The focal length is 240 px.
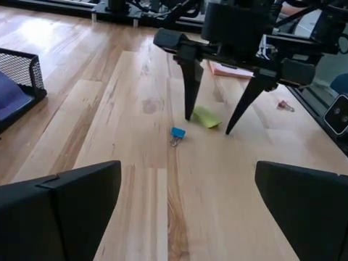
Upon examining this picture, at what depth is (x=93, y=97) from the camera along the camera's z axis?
12.89 inches

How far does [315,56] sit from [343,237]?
0.79 metres

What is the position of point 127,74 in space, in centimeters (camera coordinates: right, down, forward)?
(-7.9, -9.6, 40.0)

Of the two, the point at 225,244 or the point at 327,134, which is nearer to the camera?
the point at 225,244

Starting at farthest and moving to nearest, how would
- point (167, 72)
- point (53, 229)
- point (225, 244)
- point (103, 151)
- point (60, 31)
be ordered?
point (60, 31)
point (167, 72)
point (103, 151)
point (225, 244)
point (53, 229)

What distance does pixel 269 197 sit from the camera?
0.10 metres

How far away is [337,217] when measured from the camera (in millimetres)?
67

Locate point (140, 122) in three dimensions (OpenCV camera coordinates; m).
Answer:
(-0.042, -0.010, 0.297)

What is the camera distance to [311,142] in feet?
1.04

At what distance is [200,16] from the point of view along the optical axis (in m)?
0.72

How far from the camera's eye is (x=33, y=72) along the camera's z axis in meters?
0.28

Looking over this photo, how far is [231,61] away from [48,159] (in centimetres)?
22.5

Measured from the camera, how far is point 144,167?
237mm

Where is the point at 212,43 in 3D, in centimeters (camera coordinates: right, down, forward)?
(4.2, -9.8, 26.3)

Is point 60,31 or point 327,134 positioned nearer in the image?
point 327,134

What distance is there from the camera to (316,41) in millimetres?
703

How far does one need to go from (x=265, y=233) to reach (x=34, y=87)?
299 mm

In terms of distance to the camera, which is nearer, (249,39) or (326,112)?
(249,39)

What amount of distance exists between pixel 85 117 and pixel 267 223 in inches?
9.09

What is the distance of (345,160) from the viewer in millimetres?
297

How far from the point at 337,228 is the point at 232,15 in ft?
0.75

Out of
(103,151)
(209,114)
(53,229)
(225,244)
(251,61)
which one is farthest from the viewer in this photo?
(209,114)
